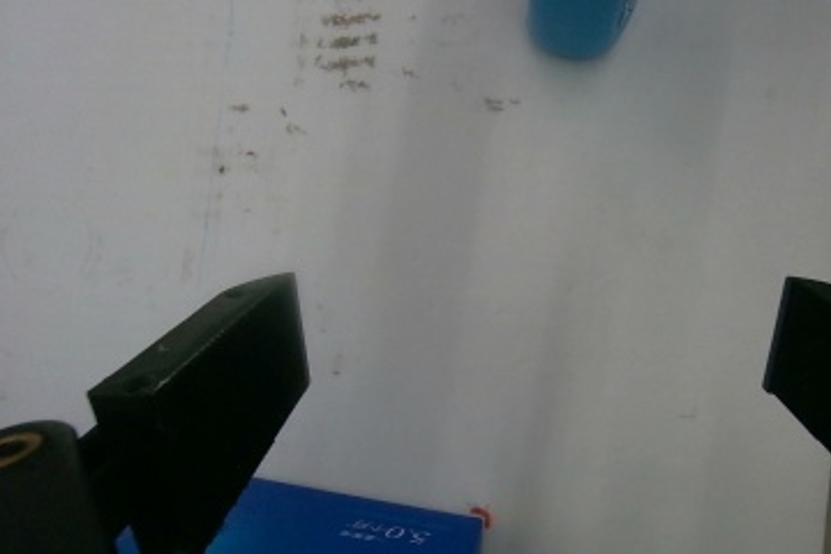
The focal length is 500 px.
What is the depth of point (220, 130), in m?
0.25
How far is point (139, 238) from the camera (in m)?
0.25
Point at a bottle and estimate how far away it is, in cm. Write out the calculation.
Pixel: (575, 26)
Edge pixels: (529, 30), (622, 30)
Apparent size = 622 - 529 = 93 px
True size ≈ 4.0 cm
Depth = focal length * true size / apparent size = 500 * 4.0 / 93 = 21.5 cm
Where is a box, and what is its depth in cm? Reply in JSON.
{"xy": [285, 520], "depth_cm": 20.2}
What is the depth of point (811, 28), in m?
0.22
